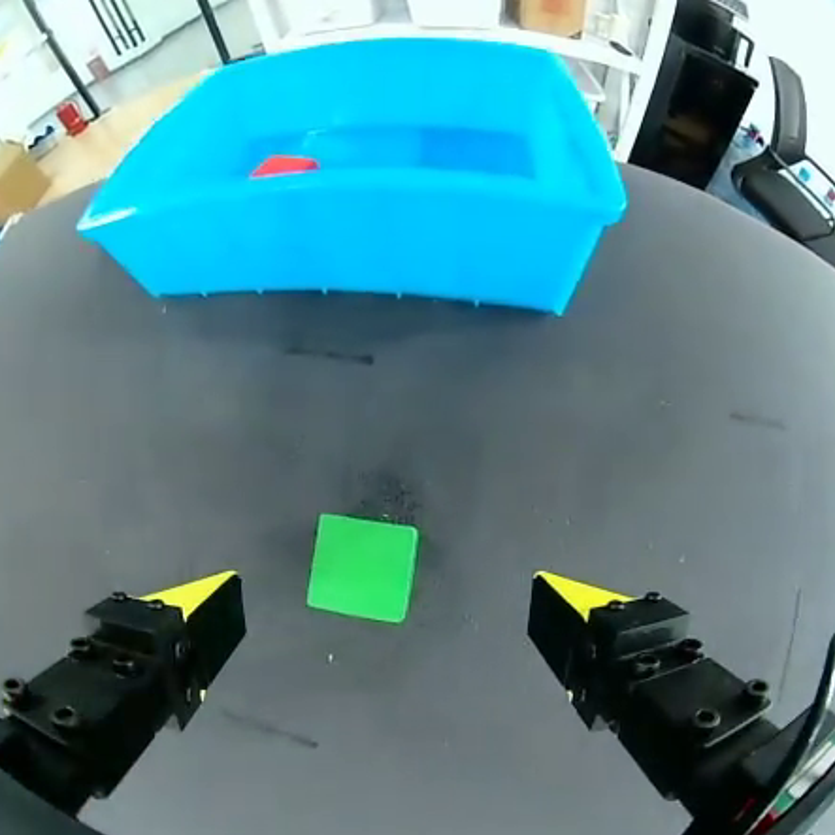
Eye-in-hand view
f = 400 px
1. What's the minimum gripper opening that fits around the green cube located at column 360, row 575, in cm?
2.8
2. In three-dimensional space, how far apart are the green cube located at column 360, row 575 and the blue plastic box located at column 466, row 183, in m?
0.119
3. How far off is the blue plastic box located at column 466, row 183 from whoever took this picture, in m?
0.100
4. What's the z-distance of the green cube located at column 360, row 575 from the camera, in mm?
108
